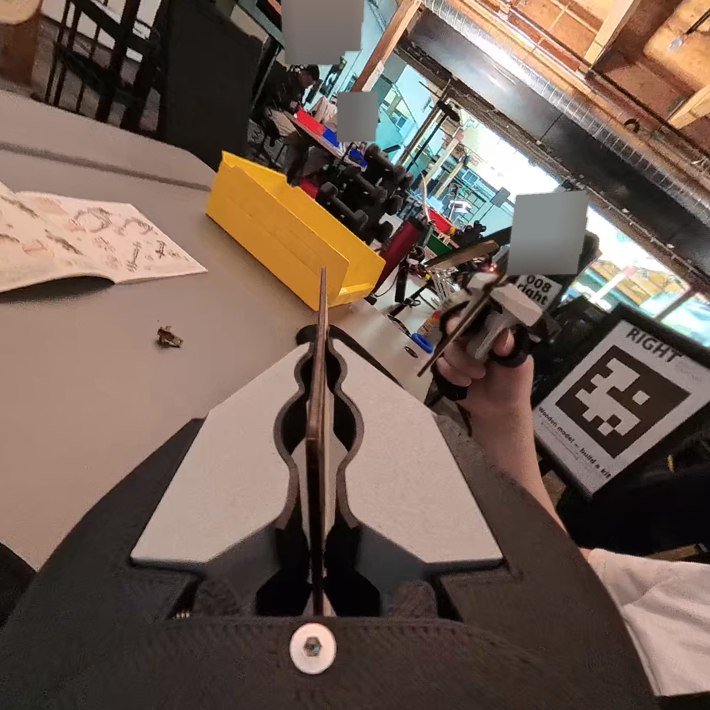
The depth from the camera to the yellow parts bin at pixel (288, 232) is 62.1 cm.
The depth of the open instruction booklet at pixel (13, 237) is 30.6 cm.
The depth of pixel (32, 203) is 37.6 cm.
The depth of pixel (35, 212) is 36.3 cm.
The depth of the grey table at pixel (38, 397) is 23.5 cm.
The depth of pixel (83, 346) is 28.8 cm.
